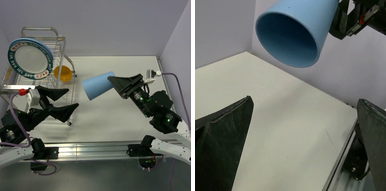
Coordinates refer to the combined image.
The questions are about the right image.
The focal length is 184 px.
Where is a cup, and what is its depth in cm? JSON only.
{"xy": [296, 18], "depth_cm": 19.1}
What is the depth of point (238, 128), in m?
0.122
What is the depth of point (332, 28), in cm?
32.6
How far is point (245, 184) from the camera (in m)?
0.475
